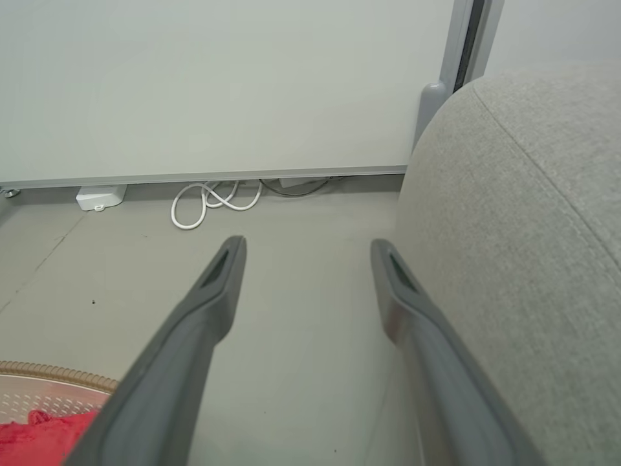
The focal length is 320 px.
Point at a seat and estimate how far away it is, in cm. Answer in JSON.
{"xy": [578, 226], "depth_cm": 13.7}
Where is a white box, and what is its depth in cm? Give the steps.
Pixel: (99, 196)
Opposite edges: (76, 199), (123, 197)
Size in pixels = sqrt((123 - 76)^2 + (199 - 197)^2) = 47 px
Real size ≈ 10.1 cm
Distance from the camera = focal length * real size / size in pixels = 320 * 10.1 / 47 = 68.8 cm
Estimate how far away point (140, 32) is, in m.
0.488
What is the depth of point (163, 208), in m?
0.714
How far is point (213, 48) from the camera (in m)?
0.504
